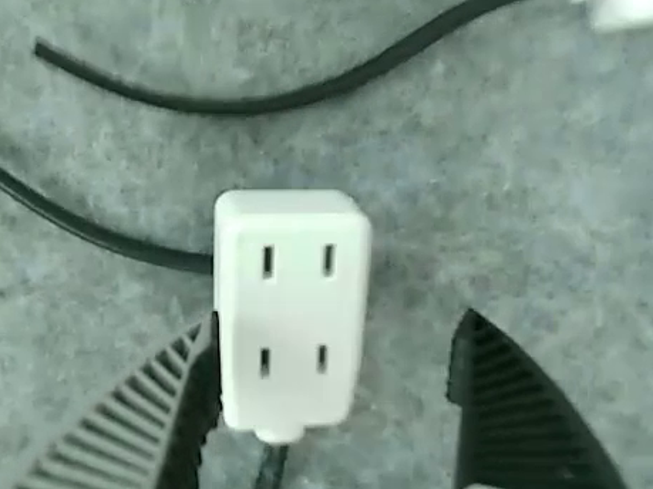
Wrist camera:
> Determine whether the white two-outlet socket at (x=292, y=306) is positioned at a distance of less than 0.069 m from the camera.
nope
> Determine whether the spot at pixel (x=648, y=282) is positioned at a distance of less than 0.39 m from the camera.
yep
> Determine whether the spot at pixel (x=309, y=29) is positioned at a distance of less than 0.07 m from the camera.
nope
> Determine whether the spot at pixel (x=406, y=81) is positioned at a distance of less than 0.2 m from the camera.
yep
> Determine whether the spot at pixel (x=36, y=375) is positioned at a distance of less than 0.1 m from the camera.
nope
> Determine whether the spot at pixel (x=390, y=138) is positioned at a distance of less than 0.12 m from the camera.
nope
